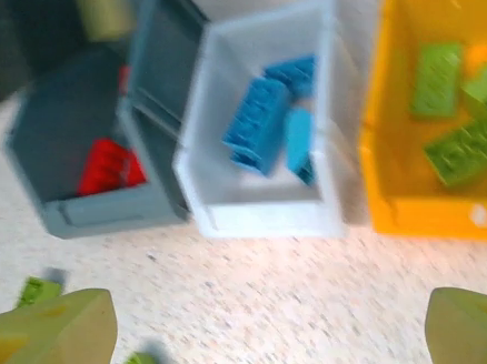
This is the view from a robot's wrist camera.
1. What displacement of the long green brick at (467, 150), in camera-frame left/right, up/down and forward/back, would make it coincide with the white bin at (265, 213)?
Left: 13.6cm / down: 4.6cm / forward: 2.8cm
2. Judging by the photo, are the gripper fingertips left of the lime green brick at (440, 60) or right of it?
Left
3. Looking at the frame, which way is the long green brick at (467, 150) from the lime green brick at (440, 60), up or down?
Down
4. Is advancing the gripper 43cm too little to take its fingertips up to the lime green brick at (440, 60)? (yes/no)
No
